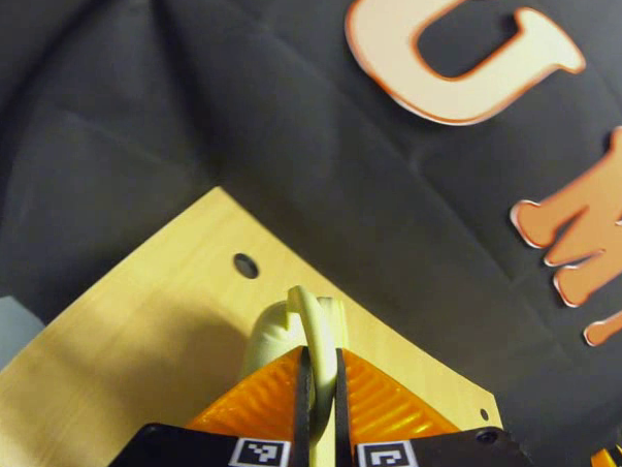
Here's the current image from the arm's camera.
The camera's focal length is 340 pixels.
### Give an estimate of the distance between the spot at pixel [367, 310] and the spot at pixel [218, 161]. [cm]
Around 53.8 cm, point to point.

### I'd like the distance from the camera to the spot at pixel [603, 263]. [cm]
Its depth is about 57.3 cm.

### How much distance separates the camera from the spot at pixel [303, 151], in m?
It's 0.597 m away.

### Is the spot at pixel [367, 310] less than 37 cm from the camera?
no

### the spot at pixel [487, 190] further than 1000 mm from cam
no

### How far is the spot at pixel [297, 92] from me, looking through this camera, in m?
Roughly 0.529 m from the viewpoint.

